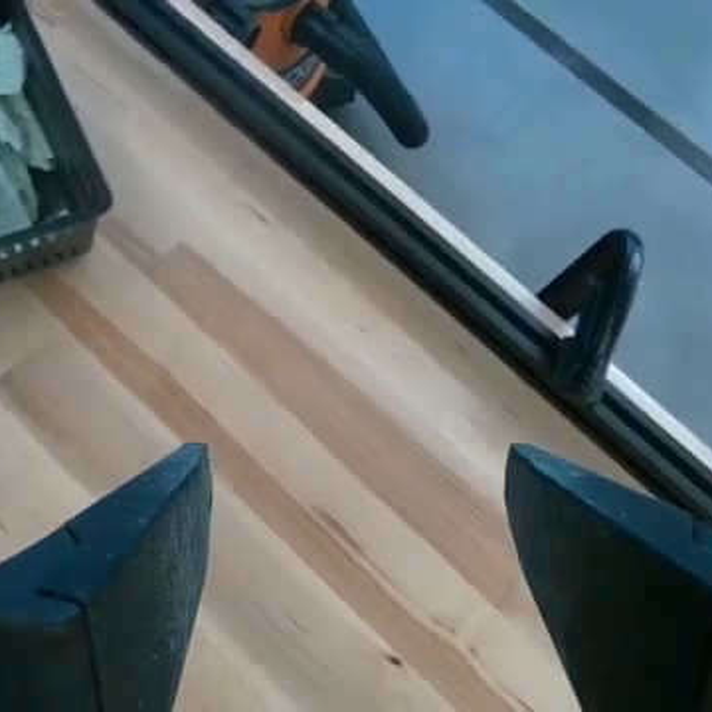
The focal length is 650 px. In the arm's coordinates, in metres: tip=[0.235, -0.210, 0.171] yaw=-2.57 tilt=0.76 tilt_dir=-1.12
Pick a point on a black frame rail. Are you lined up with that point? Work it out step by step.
Black frame rail: at (544, 356)
Where the gripper would land if lowered vertically: (283, 562)
Error right in the picture ≈ 0.127 m
Error up in the picture ≈ 0.097 m
Picture right, in the arm's axes = (cos(yaw), sin(yaw)) = (cos(-2.57), sin(-2.57)) = (-0.841, -0.541)
Picture up, in the arm's axes = (-sin(yaw), cos(yaw)) = (0.541, -0.841)
Move = error right * picture right + error up * picture up = 0.127 * (-0.841, -0.541) + 0.097 * (0.541, -0.841) = (-0.054, -0.150) m
New position = tip + move = (0.235, -0.210) + (-0.054, -0.150) = (0.181, -0.360) m
Distance to move = sqrt((-0.054)^2 + (-0.150)^2) = 0.159 m
Lined up (within 0.02 m)? 0.159 >= 0.02, so no
